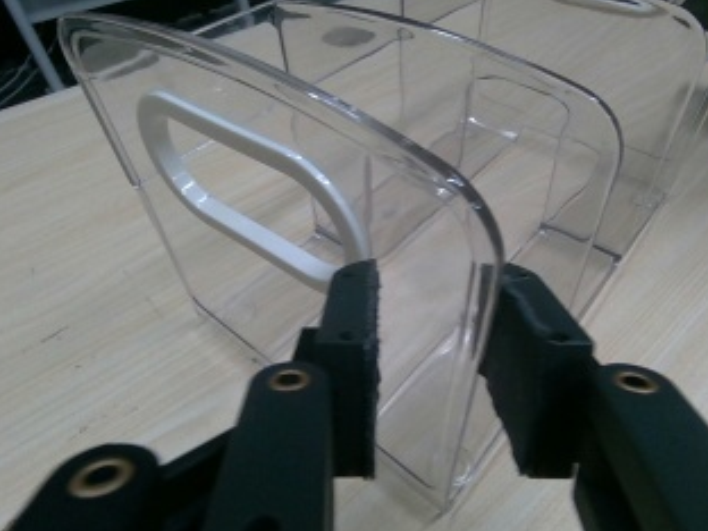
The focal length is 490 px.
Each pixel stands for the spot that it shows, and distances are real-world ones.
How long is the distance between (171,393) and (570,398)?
0.191 meters

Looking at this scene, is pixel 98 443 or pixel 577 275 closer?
pixel 98 443

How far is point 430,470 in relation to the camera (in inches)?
7.16

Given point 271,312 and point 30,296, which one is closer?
point 271,312

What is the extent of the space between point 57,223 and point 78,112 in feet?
0.451

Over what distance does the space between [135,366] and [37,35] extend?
6.689 feet

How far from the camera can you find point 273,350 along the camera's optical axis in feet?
0.744

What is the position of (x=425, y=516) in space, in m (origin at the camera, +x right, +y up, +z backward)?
(0.026, -0.091, -0.177)

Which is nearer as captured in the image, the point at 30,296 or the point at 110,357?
the point at 110,357

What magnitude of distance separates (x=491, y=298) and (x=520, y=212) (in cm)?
20.0

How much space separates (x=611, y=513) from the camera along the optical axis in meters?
0.061

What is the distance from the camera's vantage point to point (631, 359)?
0.212 m

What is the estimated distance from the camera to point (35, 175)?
34.3cm

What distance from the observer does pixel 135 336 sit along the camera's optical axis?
0.244m

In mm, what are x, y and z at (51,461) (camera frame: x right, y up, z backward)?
(-121, -79, -204)

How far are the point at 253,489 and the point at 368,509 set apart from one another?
146mm

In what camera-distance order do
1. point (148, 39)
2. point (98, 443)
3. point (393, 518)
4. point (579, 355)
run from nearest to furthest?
point (579, 355) < point (148, 39) < point (393, 518) < point (98, 443)

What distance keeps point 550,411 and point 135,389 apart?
0.200 metres

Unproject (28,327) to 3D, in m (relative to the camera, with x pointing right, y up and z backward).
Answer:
(-0.161, -0.031, -0.253)

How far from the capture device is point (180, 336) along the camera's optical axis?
0.793 feet

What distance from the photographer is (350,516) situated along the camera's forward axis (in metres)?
0.179

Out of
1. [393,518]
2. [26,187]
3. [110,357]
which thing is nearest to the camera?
[393,518]

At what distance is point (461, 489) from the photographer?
0.182 metres
